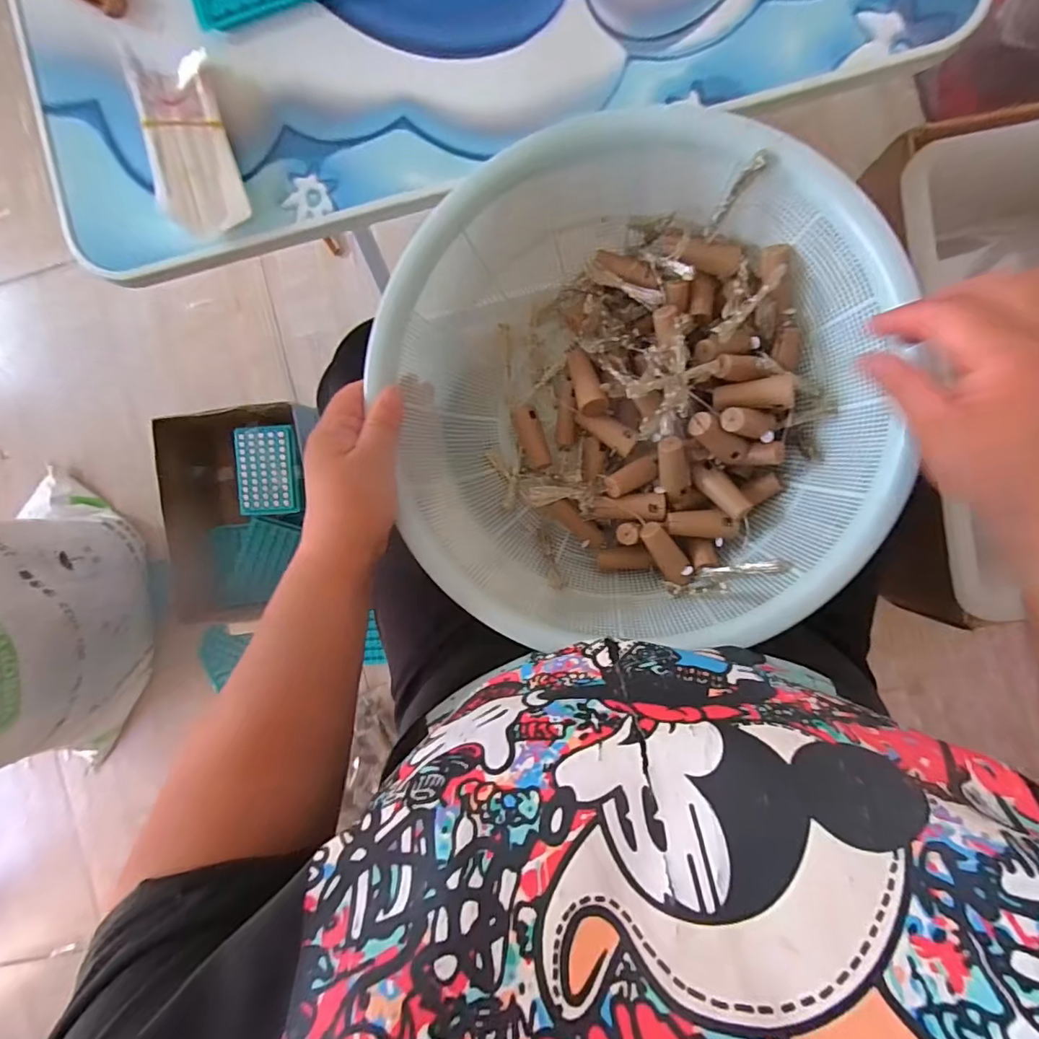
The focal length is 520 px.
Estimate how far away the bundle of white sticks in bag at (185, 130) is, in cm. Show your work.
Opposite edges: (133, 51), (188, 232)
Actual span ≈ 11.9 cm
Span in the image = √((188 - 133)² + (232 - 51)²) = 189 px
Depth = focal length × actual span / span in the image = 520 × 11.9 / 189 = 32.7 cm
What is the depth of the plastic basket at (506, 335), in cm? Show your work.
Opposite edges: (383, 297), (918, 297)
Actual span ≈ 38.0 cm
Span in the image = 918 - 383 = 535 px
Depth = focal length × actual span / span in the image = 520 × 38.0 / 535 = 36.9 cm
